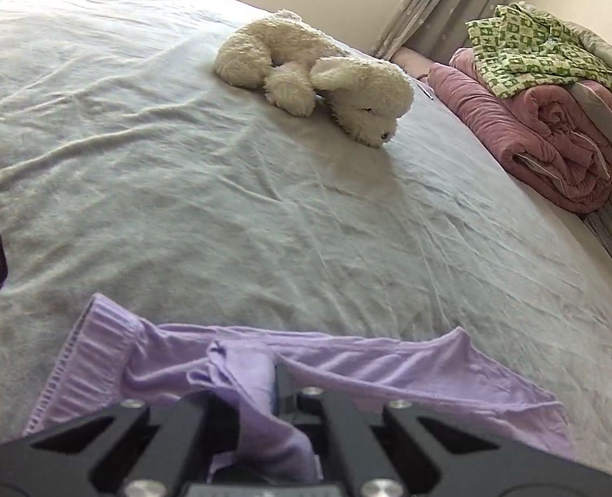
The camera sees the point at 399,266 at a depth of 0.34 metres.
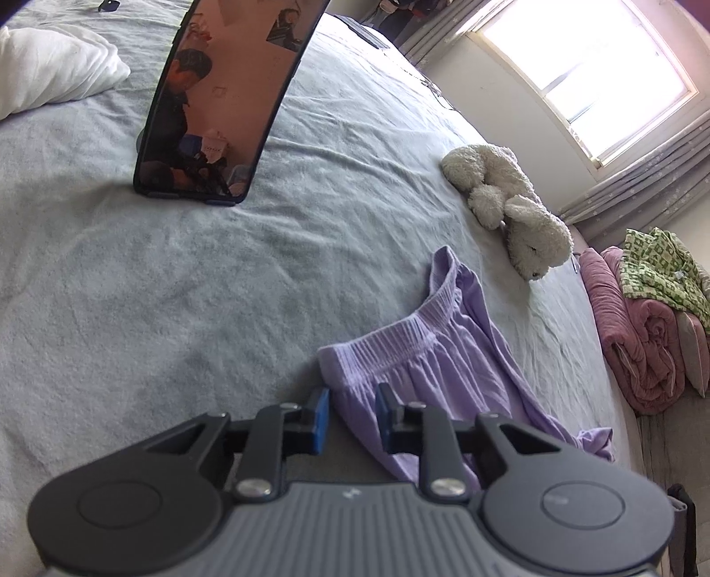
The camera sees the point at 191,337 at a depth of 0.14 metres.
